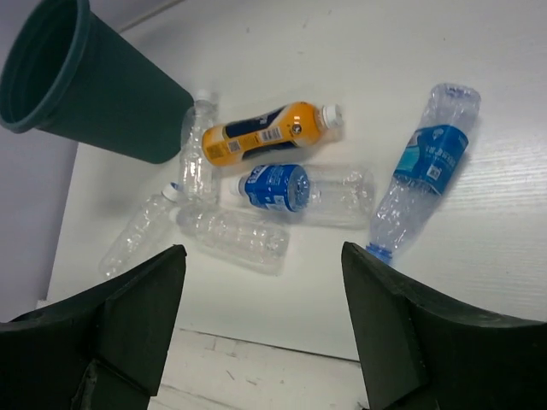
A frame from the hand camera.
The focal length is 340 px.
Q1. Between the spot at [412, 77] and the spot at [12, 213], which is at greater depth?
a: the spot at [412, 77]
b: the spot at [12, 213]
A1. b: the spot at [12, 213]

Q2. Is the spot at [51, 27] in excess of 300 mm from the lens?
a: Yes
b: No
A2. a: Yes

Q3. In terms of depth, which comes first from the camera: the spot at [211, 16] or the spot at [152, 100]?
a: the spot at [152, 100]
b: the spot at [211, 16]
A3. a: the spot at [152, 100]

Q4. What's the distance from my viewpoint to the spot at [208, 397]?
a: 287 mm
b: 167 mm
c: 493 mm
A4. c: 493 mm

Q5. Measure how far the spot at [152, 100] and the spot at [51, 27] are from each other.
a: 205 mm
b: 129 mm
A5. a: 205 mm

